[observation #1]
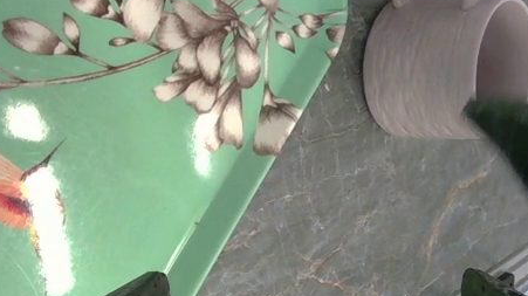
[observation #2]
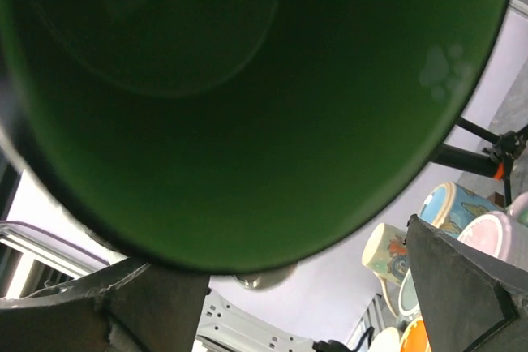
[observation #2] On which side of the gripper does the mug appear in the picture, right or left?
right
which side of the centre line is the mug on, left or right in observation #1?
right
